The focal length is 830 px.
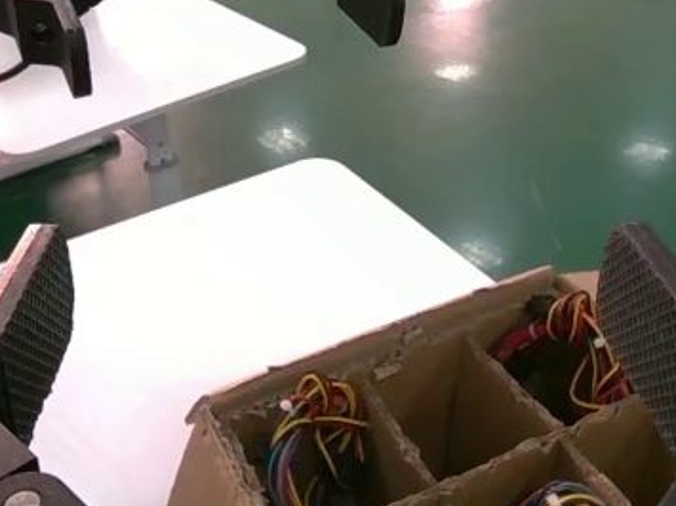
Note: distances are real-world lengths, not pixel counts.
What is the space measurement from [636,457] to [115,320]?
0.587m

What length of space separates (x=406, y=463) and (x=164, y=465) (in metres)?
0.345

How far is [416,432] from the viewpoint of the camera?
1.860ft

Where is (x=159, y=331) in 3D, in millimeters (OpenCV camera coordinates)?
(-195, 85, 896)

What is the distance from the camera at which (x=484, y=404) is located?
53.2cm

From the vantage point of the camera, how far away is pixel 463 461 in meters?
0.575

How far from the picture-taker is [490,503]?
464 mm

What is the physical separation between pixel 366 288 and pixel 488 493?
504 millimetres

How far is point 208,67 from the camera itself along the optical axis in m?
1.522

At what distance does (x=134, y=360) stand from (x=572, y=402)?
1.567 feet

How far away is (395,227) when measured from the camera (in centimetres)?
105.7

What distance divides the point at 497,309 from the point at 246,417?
180mm

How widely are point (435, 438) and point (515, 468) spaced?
0.395 feet

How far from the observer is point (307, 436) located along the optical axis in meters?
0.492

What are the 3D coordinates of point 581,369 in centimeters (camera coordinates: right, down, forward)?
(15.0, 7.2, 53.1)

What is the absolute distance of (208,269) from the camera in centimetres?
98.7

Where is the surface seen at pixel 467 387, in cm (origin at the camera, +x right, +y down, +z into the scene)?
(8.2, 8.5, 54.6)

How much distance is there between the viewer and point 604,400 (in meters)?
0.519
